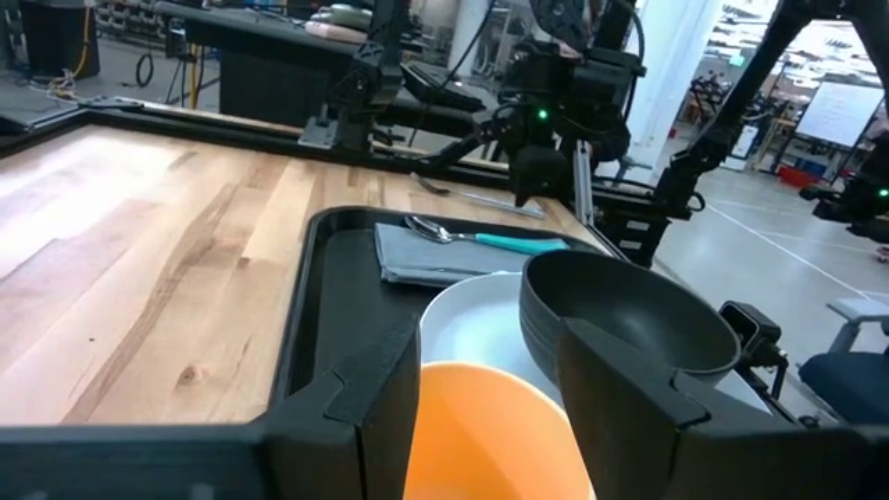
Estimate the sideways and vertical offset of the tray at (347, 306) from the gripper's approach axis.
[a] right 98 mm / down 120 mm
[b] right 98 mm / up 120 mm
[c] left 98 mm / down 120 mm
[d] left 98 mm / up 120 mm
[c]
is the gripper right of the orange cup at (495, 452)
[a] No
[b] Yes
[a]
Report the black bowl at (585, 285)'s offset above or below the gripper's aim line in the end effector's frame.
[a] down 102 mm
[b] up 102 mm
[a]
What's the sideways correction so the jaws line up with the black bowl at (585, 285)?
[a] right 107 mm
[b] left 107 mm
[a]
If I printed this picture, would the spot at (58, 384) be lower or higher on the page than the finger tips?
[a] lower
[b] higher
[a]
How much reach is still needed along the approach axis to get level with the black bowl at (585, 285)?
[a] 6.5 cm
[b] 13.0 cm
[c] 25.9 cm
[c]
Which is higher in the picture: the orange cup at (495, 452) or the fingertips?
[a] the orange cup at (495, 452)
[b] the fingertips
[b]
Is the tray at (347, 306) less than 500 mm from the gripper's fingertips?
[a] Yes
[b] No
[a]
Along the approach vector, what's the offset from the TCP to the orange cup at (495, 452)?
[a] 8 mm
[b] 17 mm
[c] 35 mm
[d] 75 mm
[d]
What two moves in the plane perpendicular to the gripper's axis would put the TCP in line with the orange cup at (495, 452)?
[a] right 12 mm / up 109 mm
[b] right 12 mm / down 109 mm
[b]
